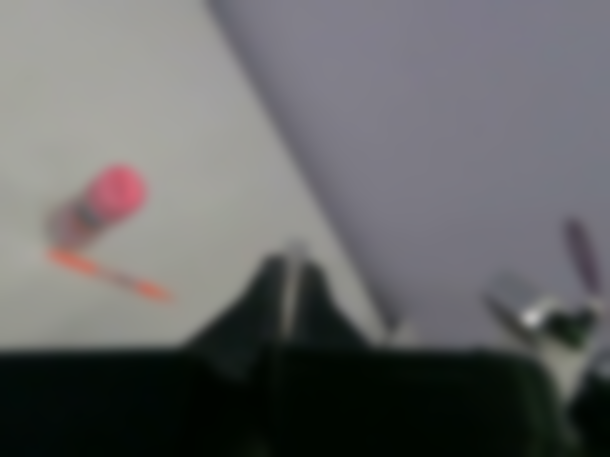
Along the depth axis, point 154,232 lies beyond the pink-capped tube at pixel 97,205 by 17.1cm.
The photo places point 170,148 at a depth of 61.6cm.
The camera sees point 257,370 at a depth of 6.7cm.
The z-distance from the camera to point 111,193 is 38.9cm.
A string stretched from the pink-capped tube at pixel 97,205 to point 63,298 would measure 12.8cm.
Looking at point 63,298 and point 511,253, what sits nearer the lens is point 63,298.
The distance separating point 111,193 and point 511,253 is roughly 57.0cm.
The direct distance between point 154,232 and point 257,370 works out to 51.9cm.
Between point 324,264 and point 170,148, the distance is 30.9cm.
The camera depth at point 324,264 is 77.5cm.
